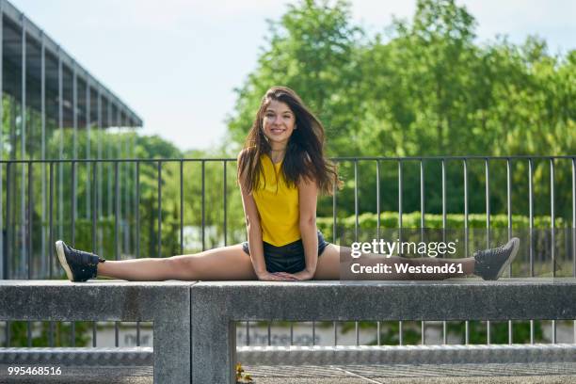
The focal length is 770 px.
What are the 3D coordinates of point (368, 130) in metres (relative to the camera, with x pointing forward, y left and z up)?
(31.64, -3.32, 2.54)

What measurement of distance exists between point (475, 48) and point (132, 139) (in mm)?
15054

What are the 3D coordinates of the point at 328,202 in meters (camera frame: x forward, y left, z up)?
(28.98, -1.51, -0.41)

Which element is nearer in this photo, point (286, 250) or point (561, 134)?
point (286, 250)

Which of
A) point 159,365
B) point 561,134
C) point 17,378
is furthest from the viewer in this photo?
point 561,134

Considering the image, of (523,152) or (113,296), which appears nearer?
(113,296)

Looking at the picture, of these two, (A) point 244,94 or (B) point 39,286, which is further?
(A) point 244,94

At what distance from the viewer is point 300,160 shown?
4340 millimetres

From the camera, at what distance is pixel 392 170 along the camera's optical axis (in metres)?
30.7

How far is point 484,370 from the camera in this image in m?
5.54

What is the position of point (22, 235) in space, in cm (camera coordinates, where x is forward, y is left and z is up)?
(1576, 546, -90)

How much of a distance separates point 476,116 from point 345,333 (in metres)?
18.5

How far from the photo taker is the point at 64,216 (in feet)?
67.8

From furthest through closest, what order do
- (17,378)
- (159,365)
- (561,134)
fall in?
(561,134) → (17,378) → (159,365)

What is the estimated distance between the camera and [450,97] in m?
30.6

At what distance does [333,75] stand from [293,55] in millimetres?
1750

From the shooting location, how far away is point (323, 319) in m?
3.79

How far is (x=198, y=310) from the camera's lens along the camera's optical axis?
12.5 feet

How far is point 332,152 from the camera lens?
29.3 m

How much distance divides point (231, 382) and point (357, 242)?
97cm

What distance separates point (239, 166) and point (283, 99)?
18.3 inches

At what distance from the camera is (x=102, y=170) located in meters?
23.2

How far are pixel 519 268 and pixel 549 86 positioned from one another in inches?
1128
